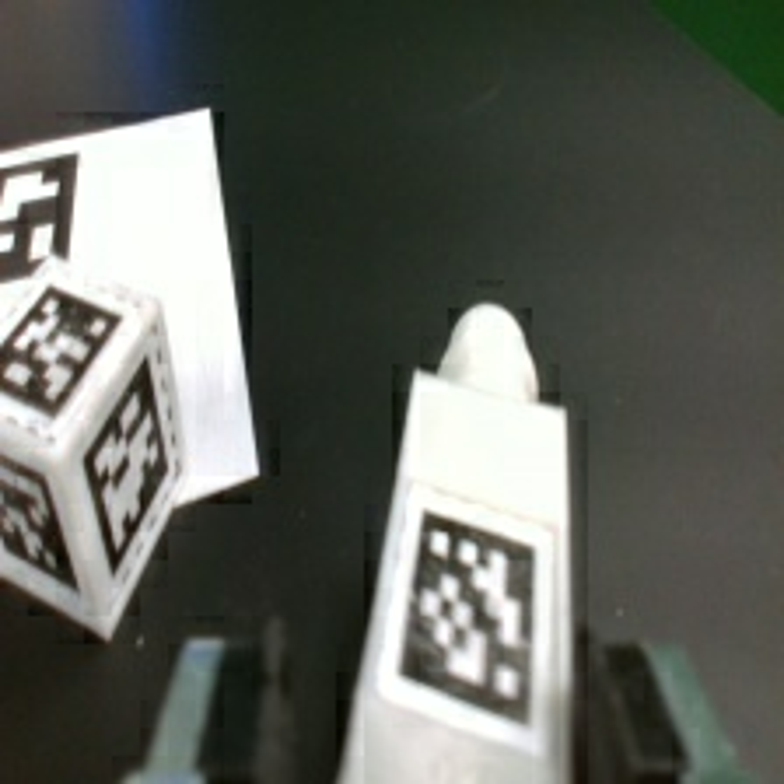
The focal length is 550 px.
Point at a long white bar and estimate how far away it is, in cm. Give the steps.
Pixel: (477, 526)
Edge pixels: (383, 563), (568, 563)
Size in the image = 568 - 383 = 185 px
True size ≈ 3.1 cm
Depth = focal length · true size / size in the image = 550 · 3.1 / 185 = 9.2 cm
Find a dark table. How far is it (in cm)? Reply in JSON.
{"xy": [666, 211], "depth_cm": 20.8}
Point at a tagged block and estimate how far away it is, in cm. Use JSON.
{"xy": [89, 439], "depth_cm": 10.8}
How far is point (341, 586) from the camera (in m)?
0.13
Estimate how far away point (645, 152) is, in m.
0.23
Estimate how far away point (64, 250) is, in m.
0.19
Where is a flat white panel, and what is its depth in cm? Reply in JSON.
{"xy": [159, 211], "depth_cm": 19.9}
